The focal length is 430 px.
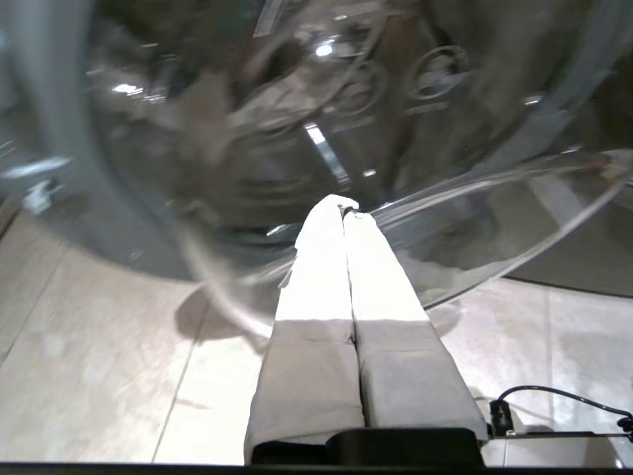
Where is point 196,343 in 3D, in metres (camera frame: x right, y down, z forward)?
(-0.227, 0.200, 0.796)

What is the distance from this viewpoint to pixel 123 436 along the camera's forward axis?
2.333 ft

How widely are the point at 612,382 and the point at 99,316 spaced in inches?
38.36

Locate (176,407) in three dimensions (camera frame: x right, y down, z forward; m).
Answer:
(-0.248, 0.300, 0.739)

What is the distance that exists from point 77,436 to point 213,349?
26.4cm

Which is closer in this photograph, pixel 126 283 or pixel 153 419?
pixel 153 419

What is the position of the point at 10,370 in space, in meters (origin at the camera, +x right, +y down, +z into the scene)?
(-0.561, 0.243, 0.755)

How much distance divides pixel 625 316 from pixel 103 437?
39.70 inches

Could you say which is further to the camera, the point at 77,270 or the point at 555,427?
the point at 77,270

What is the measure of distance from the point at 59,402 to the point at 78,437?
7.4cm

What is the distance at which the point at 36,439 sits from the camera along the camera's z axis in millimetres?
702

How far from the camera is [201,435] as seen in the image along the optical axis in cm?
71.8

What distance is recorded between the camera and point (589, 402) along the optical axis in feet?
2.556

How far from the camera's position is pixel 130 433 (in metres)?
0.715

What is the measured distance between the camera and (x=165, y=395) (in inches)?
29.45

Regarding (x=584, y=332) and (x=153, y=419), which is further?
(x=584, y=332)

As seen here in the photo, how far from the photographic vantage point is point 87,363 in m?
0.769

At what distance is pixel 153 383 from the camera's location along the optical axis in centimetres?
75.6

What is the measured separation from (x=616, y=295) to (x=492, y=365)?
0.320 m

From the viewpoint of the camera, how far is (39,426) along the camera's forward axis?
71.2 centimetres

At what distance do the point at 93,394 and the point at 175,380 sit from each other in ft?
0.474
